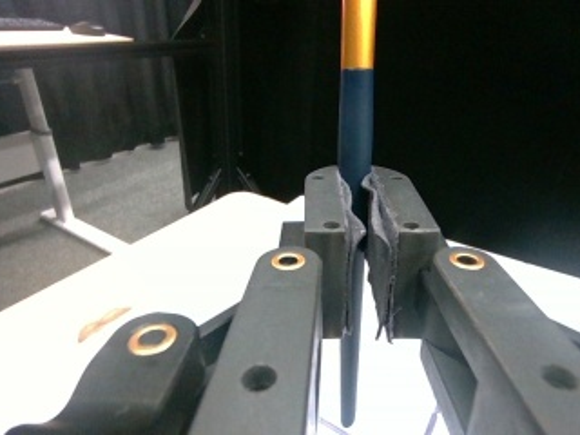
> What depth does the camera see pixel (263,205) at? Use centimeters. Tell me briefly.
Pixel (263,205) is at a depth of 49 centimeters.
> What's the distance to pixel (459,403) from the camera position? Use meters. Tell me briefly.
The depth of pixel (459,403) is 0.07 meters.
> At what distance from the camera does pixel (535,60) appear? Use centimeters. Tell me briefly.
The estimated depth of pixel (535,60) from the camera is 62 centimeters.
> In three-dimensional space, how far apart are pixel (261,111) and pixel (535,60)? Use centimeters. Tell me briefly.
The distance of pixel (261,111) from pixel (535,60) is about 73 centimeters.
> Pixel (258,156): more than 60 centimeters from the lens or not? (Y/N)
Y
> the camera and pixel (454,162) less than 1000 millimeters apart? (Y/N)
Y
